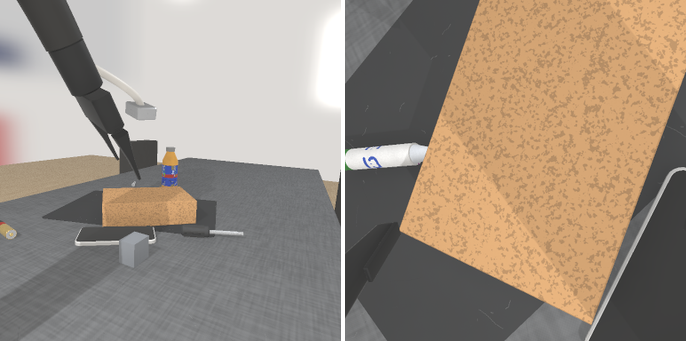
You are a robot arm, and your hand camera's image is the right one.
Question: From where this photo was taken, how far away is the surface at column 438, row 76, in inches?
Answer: 10.4in.

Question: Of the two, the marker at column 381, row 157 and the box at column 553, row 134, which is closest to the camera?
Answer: The box.

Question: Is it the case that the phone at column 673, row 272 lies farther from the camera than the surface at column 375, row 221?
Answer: No.

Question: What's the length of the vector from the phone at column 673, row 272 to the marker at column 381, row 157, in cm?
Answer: 22.7cm.

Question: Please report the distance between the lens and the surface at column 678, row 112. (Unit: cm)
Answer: 20.1cm.

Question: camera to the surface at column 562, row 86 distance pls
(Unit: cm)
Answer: 17.5cm.

